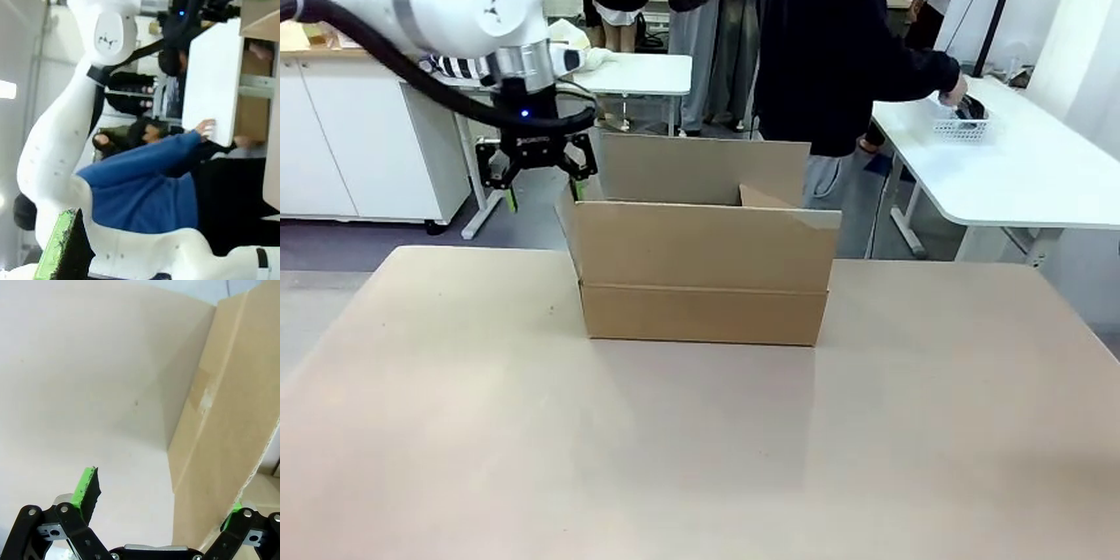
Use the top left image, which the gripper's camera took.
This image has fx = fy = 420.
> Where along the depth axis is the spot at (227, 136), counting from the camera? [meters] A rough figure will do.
1.7 meters
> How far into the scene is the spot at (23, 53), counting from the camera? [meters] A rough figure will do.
4.8 meters
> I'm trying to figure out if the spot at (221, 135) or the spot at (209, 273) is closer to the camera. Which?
the spot at (209, 273)
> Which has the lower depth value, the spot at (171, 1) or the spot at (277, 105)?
the spot at (171, 1)
